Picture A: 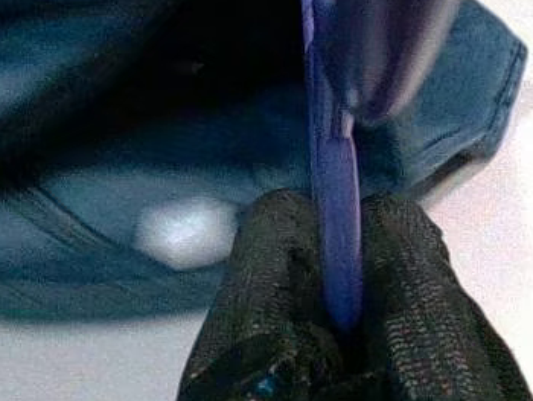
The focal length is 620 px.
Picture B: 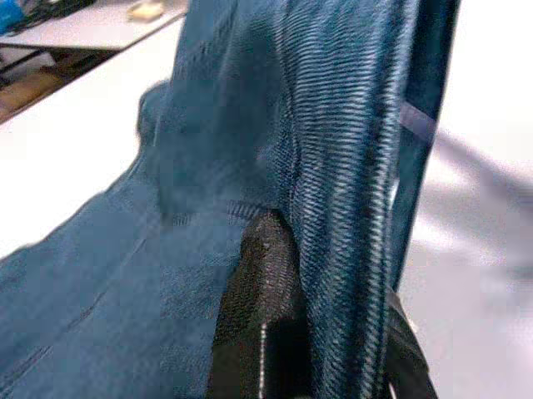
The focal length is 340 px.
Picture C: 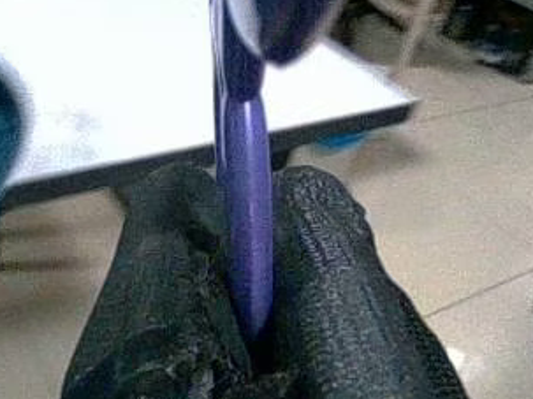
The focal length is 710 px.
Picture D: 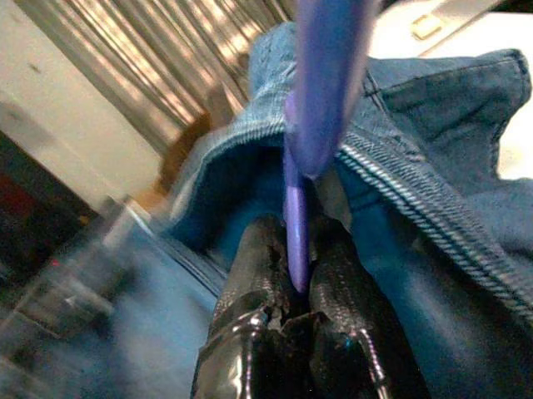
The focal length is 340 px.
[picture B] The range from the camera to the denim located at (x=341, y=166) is 6.0 cm.
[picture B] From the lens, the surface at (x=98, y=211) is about 28.8 cm away.
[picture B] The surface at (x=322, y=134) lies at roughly 6.5 cm from the camera.
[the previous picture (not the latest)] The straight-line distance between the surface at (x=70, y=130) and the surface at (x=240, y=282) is 29.9 cm.
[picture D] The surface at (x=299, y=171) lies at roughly 7.1 cm from the camera.
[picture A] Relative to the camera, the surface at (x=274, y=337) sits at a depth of 6.2 cm.
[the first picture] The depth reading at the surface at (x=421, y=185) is 23.5 cm.
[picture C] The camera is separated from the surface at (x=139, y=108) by 38.6 cm.
